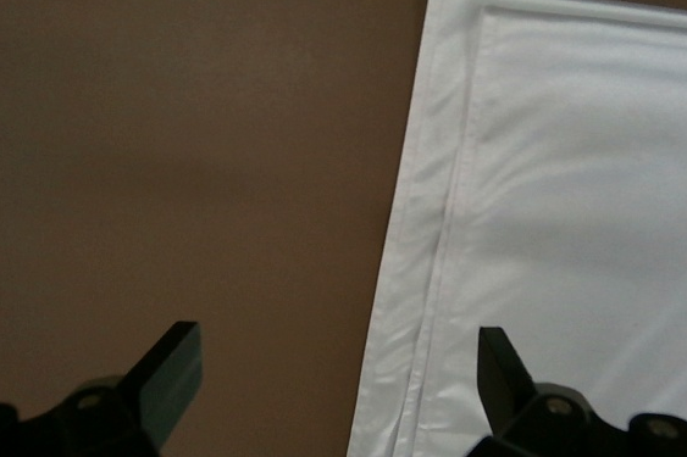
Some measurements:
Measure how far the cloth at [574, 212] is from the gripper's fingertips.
About 11 inches.

